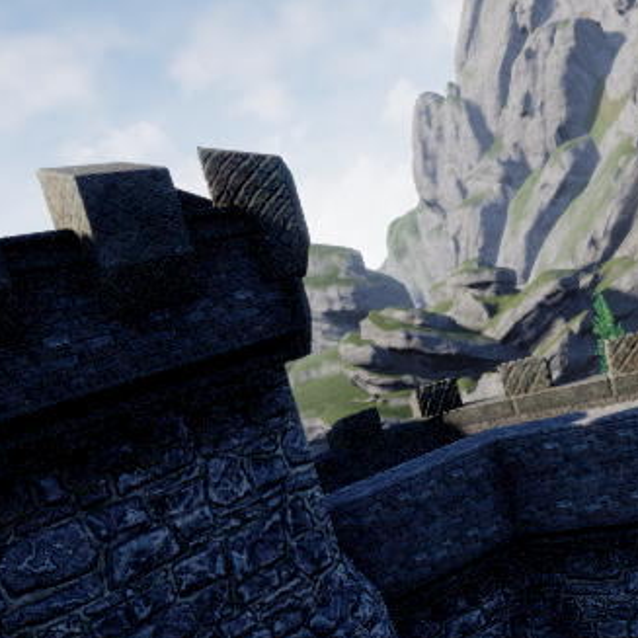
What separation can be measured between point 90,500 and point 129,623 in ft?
6.16

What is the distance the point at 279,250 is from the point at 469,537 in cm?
864

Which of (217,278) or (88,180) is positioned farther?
(217,278)

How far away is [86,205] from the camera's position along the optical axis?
8.17 m

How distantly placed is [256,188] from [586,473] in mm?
10067

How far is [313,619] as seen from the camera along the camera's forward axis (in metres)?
10.1

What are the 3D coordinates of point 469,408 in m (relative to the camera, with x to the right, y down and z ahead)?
(4.61, 2.87, 19.13)

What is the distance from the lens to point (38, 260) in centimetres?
812

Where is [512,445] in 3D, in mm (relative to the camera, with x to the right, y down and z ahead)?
(4656, 3134, 14884)

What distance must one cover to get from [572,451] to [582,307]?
63.8 meters

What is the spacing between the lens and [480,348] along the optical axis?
72.9m

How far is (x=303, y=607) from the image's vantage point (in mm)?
10123

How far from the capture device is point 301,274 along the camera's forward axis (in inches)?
426

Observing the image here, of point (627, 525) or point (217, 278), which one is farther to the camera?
point (627, 525)

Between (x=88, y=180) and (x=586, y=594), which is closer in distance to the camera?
(x=88, y=180)

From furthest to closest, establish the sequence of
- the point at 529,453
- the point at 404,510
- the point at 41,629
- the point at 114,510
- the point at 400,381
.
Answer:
the point at 400,381 > the point at 529,453 > the point at 404,510 > the point at 114,510 > the point at 41,629

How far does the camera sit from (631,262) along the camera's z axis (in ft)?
261

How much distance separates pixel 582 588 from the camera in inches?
593

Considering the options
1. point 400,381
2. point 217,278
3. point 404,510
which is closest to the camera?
point 217,278

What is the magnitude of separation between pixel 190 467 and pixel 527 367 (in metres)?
12.5

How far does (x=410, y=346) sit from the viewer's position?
71.9 metres

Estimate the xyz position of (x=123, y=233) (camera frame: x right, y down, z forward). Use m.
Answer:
(-2.56, -1.06, 8.40)

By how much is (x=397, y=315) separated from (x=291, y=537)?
2587 inches
